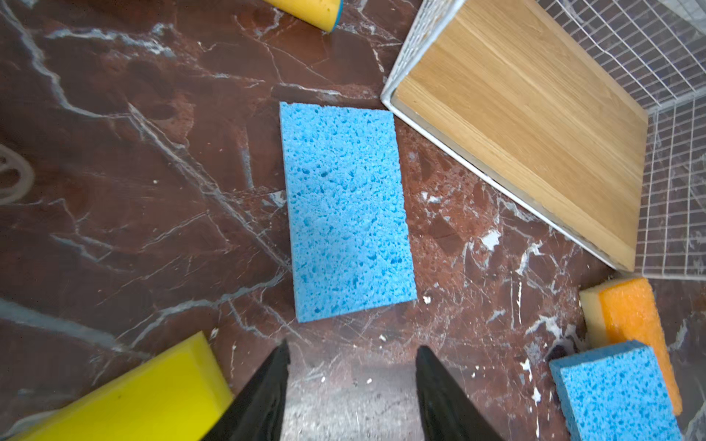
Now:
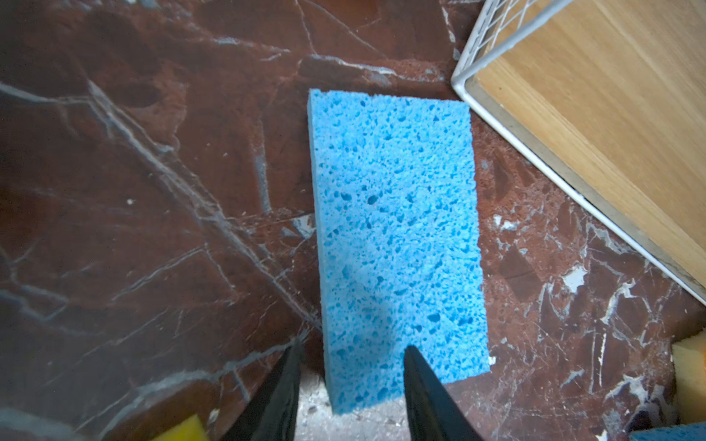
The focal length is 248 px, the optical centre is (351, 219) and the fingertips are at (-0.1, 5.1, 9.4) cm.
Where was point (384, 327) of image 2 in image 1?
[335, 261]
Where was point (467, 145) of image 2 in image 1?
[392, 139]
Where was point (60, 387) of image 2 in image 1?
[106, 308]
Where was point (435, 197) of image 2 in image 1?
[370, 173]
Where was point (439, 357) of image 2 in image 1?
[377, 286]
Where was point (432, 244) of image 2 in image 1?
[369, 206]
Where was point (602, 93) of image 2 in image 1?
[495, 103]
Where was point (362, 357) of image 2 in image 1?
[319, 281]
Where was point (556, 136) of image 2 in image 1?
[460, 133]
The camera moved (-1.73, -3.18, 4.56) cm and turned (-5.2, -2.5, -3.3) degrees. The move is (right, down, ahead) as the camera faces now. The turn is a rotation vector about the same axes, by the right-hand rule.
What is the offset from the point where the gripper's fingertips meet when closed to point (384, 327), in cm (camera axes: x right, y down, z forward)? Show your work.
Match in image 1: (335, 261)
Lens distortion: small
Without the rotation = (335, 261) rotated by (5.2, 2.5, 3.3) degrees = (344, 237)
Disparity in y = 237 - 327 = -90 px
Pixels from centre = 237 - 219 = 18 px
Depth = (focal length * move down - pixels from centre * move ahead) / disparity = (248 * (-3.18) - 18 * 4.56) / (-90) = (-788.64 - 82.08) / (-90) = -870.72 / (-90) = 9.7 cm
Right of the camera ~ 1.3 cm
Down from the camera ~ 3.9 cm
Offset = (right, down, depth) - fingertips = (1.3, 3.9, 9.7) - (-0.1, 5.1, 9.4) = (1.4, -1.2, 0.3) cm
Between the fingers? maybe
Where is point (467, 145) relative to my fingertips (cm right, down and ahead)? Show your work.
Match in image 1: (392, 139)
Lens distortion: small
Without the rotation = (392, 139) rotated by (5.2, 2.5, 3.3) degrees = (410, 115)
Disparity in x = 410 - 467 = -57 px
Pixels from centre = 410 - 351 = 59 px
Depth = (focal length * move right - pixels from centre * move ahead) / disparity = (248 * (-1.73) - 59 * 4.56) / (-57) = (-429.04 - 269.04) / (-57) = -698.08 / (-57) = 12.2 cm
Right of the camera ~ 5.7 cm
Down from the camera ~ -3.4 cm
Offset = (right, down, depth) - fingertips = (5.7, -3.4, 12.2) - (-0.1, 5.1, 9.4) = (5.8, -8.5, 2.8) cm
Between the fingers? no
